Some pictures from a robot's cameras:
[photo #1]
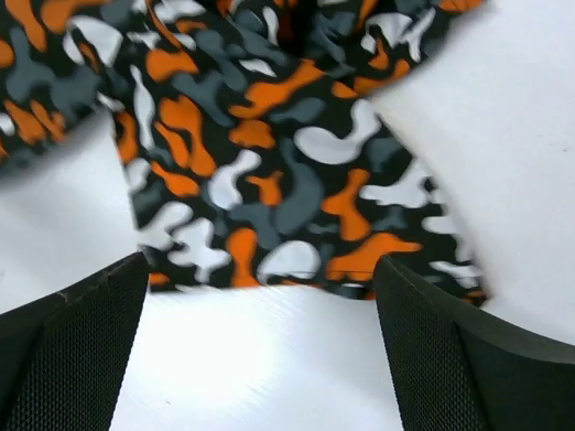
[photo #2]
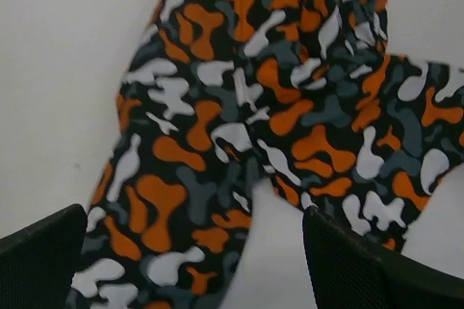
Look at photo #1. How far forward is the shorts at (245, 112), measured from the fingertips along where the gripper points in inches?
6.5 inches.

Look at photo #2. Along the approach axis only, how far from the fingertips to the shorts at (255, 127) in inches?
8.0 inches.

